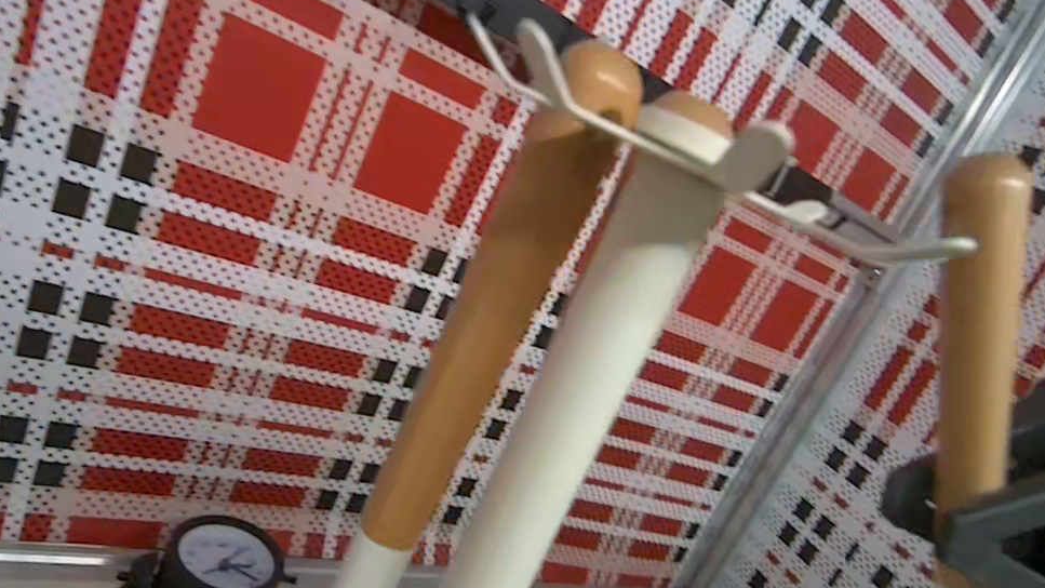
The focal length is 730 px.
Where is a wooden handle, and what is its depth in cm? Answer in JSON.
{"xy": [987, 202], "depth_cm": 19.2}
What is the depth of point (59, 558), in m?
0.537
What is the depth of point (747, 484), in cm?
89.2
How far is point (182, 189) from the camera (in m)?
0.484
